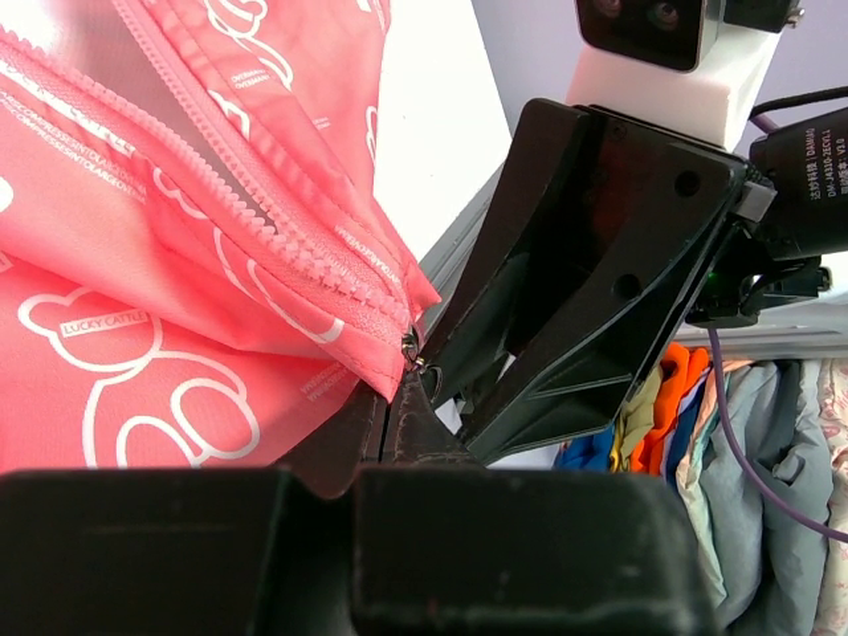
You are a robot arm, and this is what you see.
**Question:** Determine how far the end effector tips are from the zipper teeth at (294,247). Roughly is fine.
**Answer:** Estimated at 5 cm.

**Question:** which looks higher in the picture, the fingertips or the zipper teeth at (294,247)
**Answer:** The zipper teeth at (294,247) is higher in the picture.

